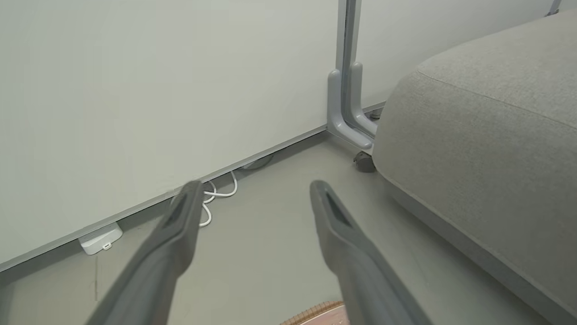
(1) Find the depth of the spot at pixel 379,113.
A: 97.5 cm
B: 64.0 cm
Solution: A: 97.5 cm
(2) camera to the spot at pixel 468,247 distance pls
A: 87.2 cm
B: 267.4 cm
C: 152.8 cm
D: 49.8 cm
Solution: D: 49.8 cm
(3) Find the depth of the spot at pixel 567,315.
A: 38.0 cm
B: 17.7 cm
C: 81.5 cm
Solution: A: 38.0 cm
(4) Tell me the depth offset from the spot at pixel 129,119 to the spot at pixel 409,9.
A: 27.2 cm
B: 112.1 cm
C: 55.2 cm
Solution: A: 27.2 cm
